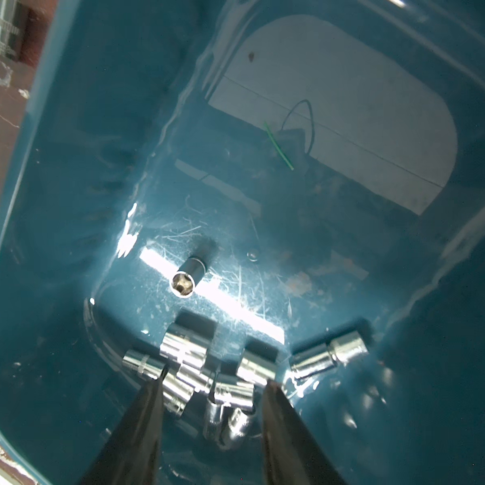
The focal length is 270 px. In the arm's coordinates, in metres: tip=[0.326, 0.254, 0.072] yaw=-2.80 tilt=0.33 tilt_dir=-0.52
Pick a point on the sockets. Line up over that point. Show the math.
Sockets: at (186, 348)
Spot straight below the gripper: (233, 314)
Error right in the image ≈ -0.023 m
Error up in the image ≈ -0.015 m
Image right, in the arm's axes = (cos(yaw), sin(yaw)) = (cos(-2.80), sin(-2.80)) = (-0.942, -0.335)
Image up, in the arm's axes = (-sin(yaw), cos(yaw)) = (0.335, -0.942)
Move = error right × image right + error up × image up = -0.023 × (-0.942, -0.335) + (-0.015) × (0.335, -0.942) = (0.017, 0.022) m
Goal = tip + move = (0.326, 0.254) + (0.017, 0.022) = (0.343, 0.276) m
Length of the move = √(0.017² + 0.022²) = 0.028 m
Already lined up (within 0.02 m)? 0.028 ≥ 0.02, so no
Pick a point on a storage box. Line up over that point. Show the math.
Storage box: at (62, 167)
Spot straight below the gripper: (233, 314)
Error right in the image ≈ -0.056 m
Error up in the image ≈ 0.071 m
Image right, in the arm's axes = (cos(yaw), sin(yaw)) = (cos(-2.80), sin(-2.80)) = (-0.942, -0.335)
Image up, in the arm's axes = (-sin(yaw), cos(yaw)) = (0.335, -0.942)
Move = error right × image right + error up × image up = -0.056 × (-0.942, -0.335) + 0.071 × (0.335, -0.942) = (0.077, -0.048) m
Goal = tip + move = (0.326, 0.254) + (0.077, -0.048) = (0.403, 0.206) m
Length of the move = √(0.077² + (-0.048)²) = 0.091 m
Already lined up (within 0.02 m)? 0.091 ≥ 0.02, so no
